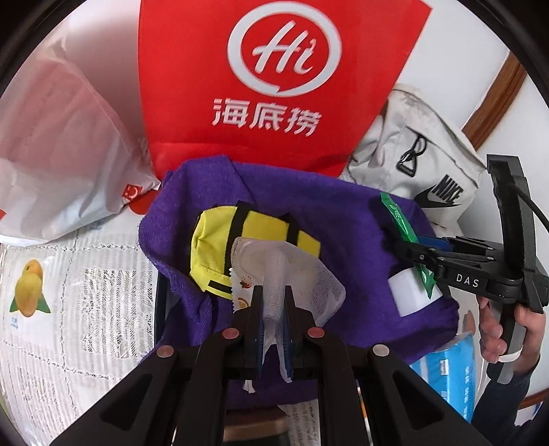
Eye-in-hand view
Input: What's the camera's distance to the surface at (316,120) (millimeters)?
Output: 169 mm
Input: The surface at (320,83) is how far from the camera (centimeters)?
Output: 13.5 cm
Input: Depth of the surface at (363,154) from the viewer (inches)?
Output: 10.5 in
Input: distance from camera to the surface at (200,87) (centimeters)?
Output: 12.8 cm
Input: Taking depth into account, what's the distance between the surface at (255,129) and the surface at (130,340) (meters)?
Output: 0.214 m
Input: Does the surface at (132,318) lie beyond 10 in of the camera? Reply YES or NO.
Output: NO
